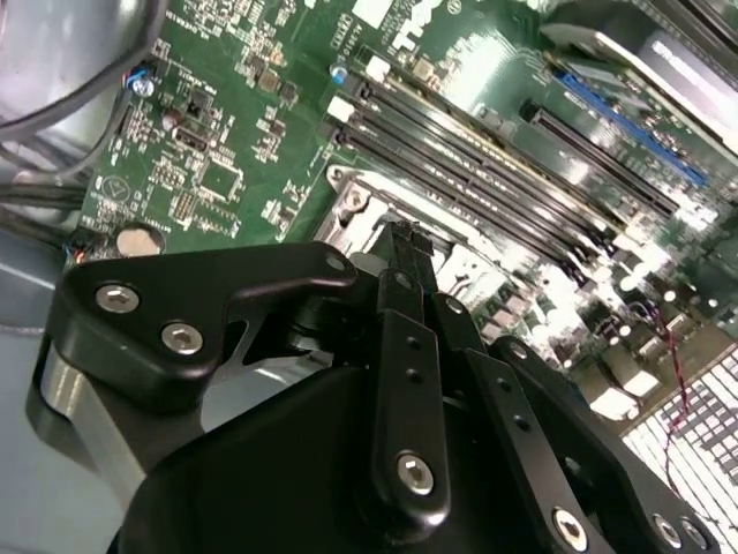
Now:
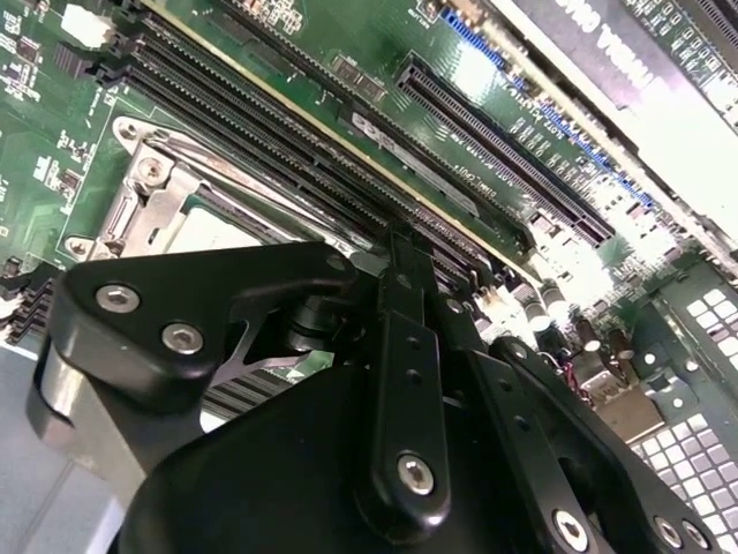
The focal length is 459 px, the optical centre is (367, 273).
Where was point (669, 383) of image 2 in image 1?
[734, 314]
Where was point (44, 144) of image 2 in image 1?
[273, 191]
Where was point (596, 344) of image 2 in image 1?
[673, 294]
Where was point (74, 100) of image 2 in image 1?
[301, 158]
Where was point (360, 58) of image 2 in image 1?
[499, 108]
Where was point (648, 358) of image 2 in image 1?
[712, 302]
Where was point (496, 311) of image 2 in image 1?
[600, 274]
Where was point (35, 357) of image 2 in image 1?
hidden
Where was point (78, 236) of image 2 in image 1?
hidden
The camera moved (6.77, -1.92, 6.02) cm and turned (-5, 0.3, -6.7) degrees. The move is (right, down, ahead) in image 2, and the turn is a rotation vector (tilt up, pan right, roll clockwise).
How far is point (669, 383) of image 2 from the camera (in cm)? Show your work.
Same point in image 1: (734, 314)
Lens distortion: small
With the camera's turn undone = (734, 314) rotated by (5, -0.3, 6.7) degrees = (722, 316)
Disparity in y = 316 - 383 = -67 px
Pixels from centre = 316 - 273 = 43 px
Depth = (focal length * move down - pixels from centre * move ahead) / disparity = (459 * (-1.92) - 43 * 6.02) / (-67) = (-881.28 - 258.86) / (-67) = -1140.14 / (-67) = 17.0 cm
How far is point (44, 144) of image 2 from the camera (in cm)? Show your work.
Same point in image 1: (273, 191)
Lens distortion: small
With the camera's turn undone = (273, 191) rotated by (5, -0.3, 6.7) degrees = (281, 138)
Disparity in x = 281 - 44 = 237 px
Pixels from centre = 281 - 367 = -86 px
Depth = (focal length * move right - pixels from centre * move ahead) / disparity = (459 * 6.77 - (-86) * 6.02) / 237 = (3107.43 - (-517.72)) / 237 = 3625.15 / 237 = 15.3 cm
